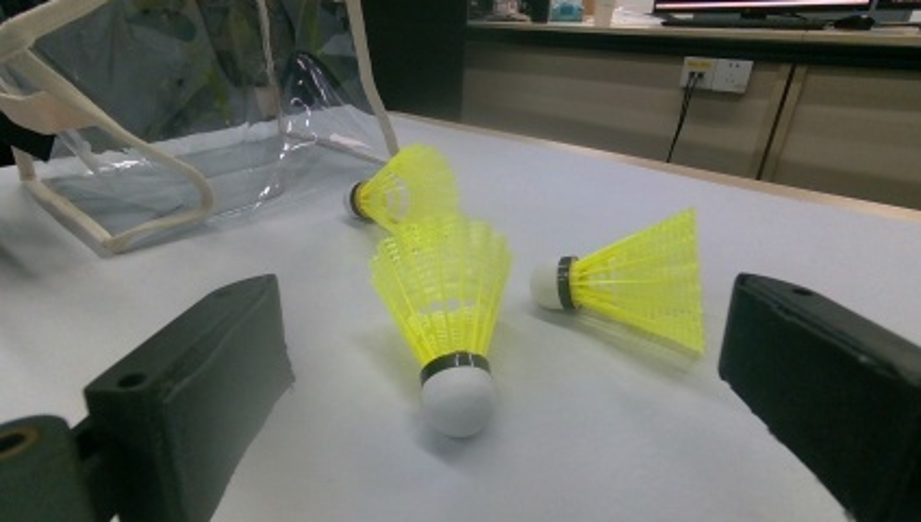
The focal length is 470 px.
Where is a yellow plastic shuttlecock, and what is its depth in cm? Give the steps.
Pixel: (442, 262)
Endpoints: (423, 415), (446, 216)
Apparent size = sqrt((446 - 423)^2 + (415 - 216)^2) = 200 px
True size ≈ 7.9 cm
Depth = focal length * true size / apparent size = 470 * 7.9 / 200 = 18.6 cm
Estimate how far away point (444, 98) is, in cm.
134.6
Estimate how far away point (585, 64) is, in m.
1.422
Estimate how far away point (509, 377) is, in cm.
20.0
